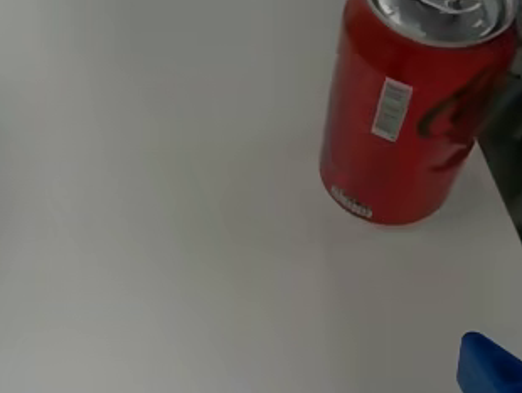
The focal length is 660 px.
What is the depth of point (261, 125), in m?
0.361
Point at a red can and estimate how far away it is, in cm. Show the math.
Position in the image: (416, 63)
Opposite edges: (339, 48), (483, 114)
Span in pixels = √((483 − 339)² + (114 − 48)²) = 158 px
True span ≈ 6.0 cm
Depth = focal length × true span / span in pixels = 660 × 6.0 / 158 = 25.1 cm
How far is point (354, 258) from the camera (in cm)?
31.3
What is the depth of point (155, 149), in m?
0.355
